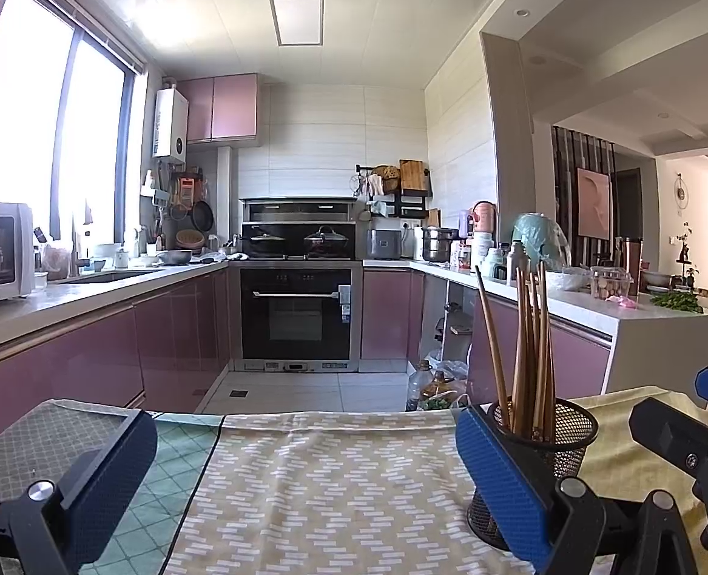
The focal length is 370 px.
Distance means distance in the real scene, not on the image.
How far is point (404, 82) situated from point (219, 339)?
248.0cm

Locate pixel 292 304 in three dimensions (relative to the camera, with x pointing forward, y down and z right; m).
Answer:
(2.461, 0.110, -0.405)

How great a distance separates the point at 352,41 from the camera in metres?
2.10

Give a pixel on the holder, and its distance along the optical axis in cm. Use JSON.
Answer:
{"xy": [555, 446], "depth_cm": 19.6}

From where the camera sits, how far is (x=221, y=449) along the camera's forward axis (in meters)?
0.34

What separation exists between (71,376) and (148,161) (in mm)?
1960

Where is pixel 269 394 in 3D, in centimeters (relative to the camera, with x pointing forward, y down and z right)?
(213.2, 64.0, -50.0)

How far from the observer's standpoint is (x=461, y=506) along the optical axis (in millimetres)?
269

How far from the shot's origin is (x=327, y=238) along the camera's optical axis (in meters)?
2.59

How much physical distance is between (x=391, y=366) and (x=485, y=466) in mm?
2560

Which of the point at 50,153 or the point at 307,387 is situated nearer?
the point at 50,153

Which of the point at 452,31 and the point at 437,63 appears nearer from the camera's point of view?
the point at 452,31

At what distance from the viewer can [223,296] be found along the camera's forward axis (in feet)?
7.68

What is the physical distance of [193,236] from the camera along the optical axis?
2.64 m

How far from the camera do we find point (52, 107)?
121.0 centimetres

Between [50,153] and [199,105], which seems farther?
[199,105]

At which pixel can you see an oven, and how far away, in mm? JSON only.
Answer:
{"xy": [297, 319], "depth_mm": 2481}

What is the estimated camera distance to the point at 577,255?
326.7 cm

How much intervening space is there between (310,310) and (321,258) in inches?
14.01
